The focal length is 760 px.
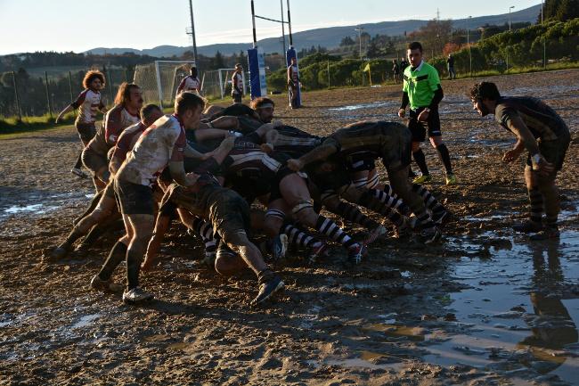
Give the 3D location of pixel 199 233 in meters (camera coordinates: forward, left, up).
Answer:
(7.49, 0.88, -0.39)

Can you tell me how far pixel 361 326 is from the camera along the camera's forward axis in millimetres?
5305

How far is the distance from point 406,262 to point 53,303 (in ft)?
10.2

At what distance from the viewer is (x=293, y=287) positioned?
6348 mm

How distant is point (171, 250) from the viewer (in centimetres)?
813

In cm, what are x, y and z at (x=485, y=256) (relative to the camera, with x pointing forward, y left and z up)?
(689, -177, -57)

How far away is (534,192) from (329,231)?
2.10 meters

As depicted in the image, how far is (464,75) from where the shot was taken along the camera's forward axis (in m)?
47.2

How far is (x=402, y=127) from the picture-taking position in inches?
304

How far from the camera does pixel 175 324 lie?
5676 millimetres

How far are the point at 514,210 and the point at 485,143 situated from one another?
6018 mm

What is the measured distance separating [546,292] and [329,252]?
2261 millimetres

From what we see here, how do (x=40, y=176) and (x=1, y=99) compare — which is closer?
(x=40, y=176)

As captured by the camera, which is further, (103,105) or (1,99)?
(1,99)

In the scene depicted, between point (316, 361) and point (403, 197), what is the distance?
327cm

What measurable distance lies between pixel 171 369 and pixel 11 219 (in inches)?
267

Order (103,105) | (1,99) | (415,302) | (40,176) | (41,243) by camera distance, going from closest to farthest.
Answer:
(415,302), (41,243), (103,105), (40,176), (1,99)

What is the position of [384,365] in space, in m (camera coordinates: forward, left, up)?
(4.58, -0.57, -1.03)

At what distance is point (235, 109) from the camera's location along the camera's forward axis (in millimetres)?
8852

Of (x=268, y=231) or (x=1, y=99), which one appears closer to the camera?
(x=268, y=231)

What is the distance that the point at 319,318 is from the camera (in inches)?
218

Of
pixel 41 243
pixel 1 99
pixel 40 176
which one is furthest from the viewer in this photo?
pixel 1 99

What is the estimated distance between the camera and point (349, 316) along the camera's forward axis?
5523mm
